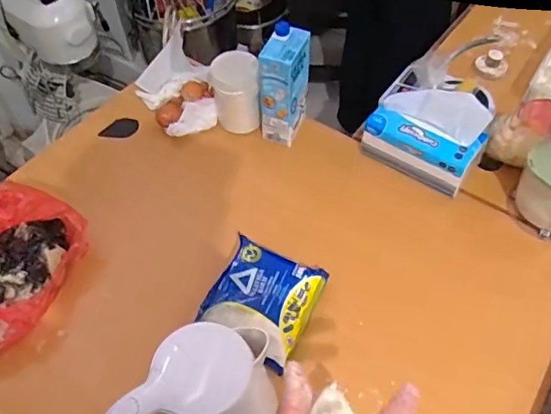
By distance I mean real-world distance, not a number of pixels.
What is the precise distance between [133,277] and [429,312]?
1.721 feet

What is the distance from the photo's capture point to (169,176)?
3.210ft

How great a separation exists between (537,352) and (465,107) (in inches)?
16.16

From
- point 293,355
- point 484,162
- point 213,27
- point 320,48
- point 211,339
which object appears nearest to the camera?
point 211,339

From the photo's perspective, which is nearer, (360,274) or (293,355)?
(293,355)

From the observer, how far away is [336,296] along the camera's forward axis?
3.237ft

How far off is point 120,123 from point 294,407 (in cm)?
80.5

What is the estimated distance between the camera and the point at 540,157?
2.568 feet

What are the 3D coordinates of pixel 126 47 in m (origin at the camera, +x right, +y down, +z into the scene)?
(-0.503, -0.539, 1.784)

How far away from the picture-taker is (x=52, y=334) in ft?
2.559

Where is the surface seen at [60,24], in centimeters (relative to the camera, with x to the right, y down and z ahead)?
(-53.6, -45.3, 131.2)

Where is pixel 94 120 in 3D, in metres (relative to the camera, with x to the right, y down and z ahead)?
(-0.340, -0.163, 0.992)

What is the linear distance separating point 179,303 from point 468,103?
59.5cm

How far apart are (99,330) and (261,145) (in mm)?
431

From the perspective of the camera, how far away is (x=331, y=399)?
2.122 ft

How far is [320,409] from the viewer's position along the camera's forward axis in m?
0.643

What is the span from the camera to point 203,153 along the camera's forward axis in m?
0.993

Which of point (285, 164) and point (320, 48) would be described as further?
point (320, 48)

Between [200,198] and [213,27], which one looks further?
[213,27]

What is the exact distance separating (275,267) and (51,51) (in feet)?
3.091

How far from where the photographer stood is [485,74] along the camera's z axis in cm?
106.6

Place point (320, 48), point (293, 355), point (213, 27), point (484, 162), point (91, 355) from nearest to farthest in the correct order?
point (293, 355)
point (91, 355)
point (484, 162)
point (213, 27)
point (320, 48)

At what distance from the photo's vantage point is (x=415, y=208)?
3.197 feet
